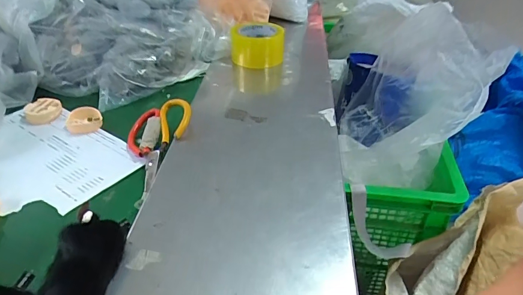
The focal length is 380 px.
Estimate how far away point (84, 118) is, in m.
0.620
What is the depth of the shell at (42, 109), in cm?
64.4
